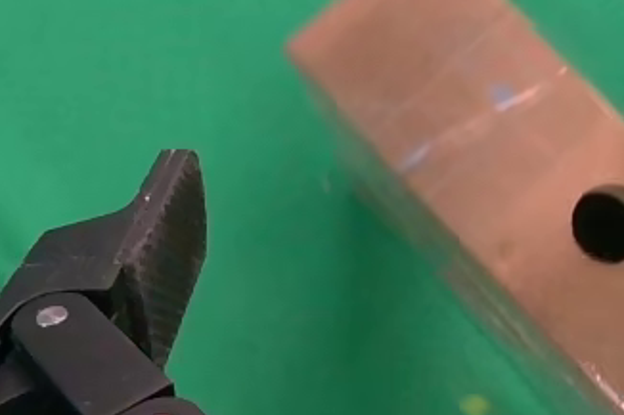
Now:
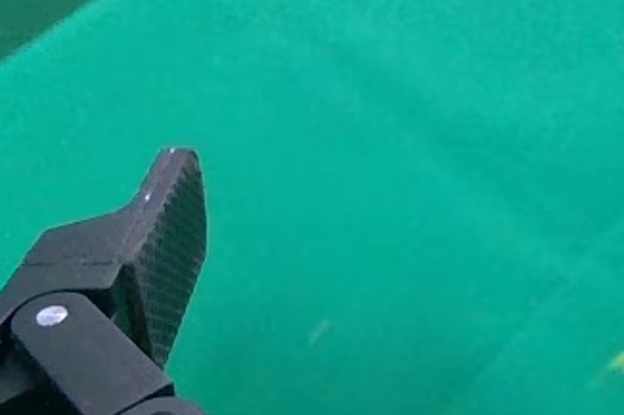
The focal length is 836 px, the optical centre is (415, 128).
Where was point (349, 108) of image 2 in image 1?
out of view
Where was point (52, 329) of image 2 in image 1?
on the gripper
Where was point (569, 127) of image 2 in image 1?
out of view
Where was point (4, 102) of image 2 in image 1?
out of view
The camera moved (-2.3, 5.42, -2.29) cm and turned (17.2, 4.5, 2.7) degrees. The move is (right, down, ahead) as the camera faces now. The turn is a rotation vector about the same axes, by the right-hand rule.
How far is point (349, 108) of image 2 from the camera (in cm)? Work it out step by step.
In image 1: out of view, so can't triangulate
Depth ~ 49.4 cm
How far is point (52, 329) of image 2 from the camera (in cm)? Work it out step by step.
In image 1: it moves with the camera, so can't triangulate
Depth ~ 10.3 cm
